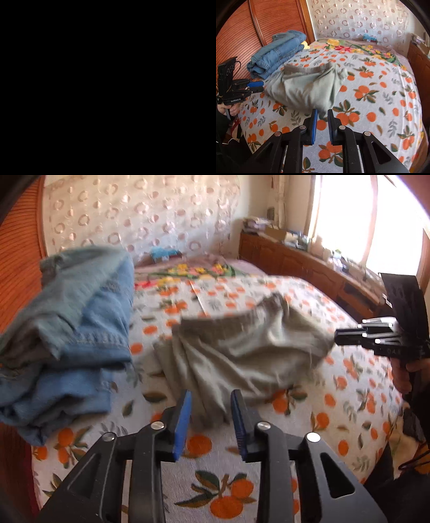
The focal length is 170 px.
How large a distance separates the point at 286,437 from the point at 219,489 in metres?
0.08

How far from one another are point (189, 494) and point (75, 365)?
13.5 cm

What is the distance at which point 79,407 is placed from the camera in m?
0.11

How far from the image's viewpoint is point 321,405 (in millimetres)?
160

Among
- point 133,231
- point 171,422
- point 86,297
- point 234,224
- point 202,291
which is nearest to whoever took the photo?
point 171,422

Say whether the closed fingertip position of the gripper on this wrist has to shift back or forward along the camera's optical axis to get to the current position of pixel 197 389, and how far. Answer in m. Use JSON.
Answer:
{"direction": "forward", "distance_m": 0.023}

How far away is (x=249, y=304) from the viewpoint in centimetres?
28.8

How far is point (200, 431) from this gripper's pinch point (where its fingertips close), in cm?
3.6

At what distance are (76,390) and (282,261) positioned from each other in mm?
1838

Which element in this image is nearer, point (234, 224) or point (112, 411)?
point (112, 411)

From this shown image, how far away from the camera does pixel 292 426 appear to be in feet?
0.47

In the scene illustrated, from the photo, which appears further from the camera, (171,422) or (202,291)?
(202,291)

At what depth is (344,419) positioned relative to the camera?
0.15 m

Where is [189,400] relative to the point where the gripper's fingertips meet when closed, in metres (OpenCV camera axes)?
(-0.014, -0.006, -0.027)

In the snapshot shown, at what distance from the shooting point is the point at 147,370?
7.07 inches

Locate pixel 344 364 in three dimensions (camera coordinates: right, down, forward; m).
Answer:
(0.217, 0.015, 0.209)

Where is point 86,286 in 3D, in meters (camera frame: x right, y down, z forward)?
(-0.102, -0.056, 0.098)

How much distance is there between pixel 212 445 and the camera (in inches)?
5.15

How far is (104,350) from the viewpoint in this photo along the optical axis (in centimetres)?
10.6

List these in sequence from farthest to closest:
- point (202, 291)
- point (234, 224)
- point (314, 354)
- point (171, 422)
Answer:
point (234, 224) → point (202, 291) → point (314, 354) → point (171, 422)

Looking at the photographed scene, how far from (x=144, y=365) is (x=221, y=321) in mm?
104

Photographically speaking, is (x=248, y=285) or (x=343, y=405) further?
(x=248, y=285)

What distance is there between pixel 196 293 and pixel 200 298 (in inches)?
0.81

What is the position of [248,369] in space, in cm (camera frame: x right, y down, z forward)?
(3.8, 1.5, 16.8)

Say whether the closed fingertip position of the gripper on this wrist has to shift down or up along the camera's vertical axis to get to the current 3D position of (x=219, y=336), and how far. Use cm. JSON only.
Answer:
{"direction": "up", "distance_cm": 5.6}

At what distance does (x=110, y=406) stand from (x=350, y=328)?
327 millimetres

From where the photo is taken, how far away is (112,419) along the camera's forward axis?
13.5cm
